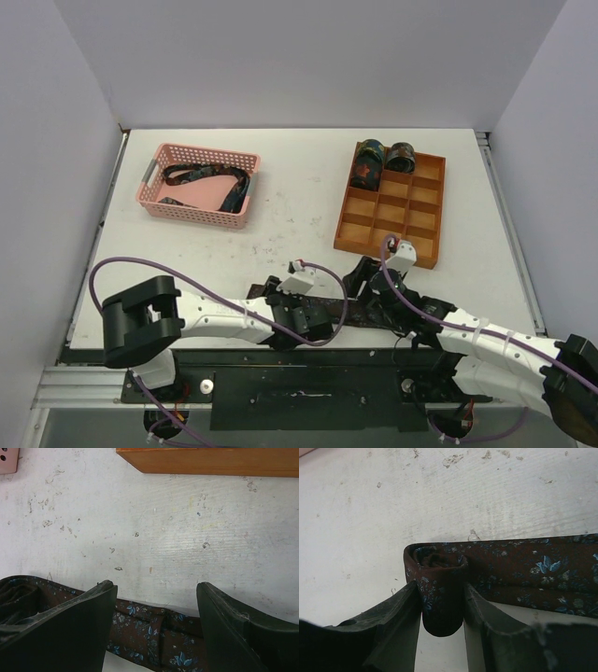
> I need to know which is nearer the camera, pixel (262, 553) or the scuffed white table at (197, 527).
pixel (262, 553)
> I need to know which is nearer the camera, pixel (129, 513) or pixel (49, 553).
pixel (129, 513)
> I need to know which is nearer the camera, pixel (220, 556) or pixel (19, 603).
pixel (220, 556)
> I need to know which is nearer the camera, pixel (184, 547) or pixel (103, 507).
pixel (184, 547)
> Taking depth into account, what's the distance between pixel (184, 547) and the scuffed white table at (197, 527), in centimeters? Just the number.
2.3
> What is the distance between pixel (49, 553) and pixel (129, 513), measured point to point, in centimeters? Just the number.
14.5
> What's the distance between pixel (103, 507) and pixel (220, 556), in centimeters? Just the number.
15.4
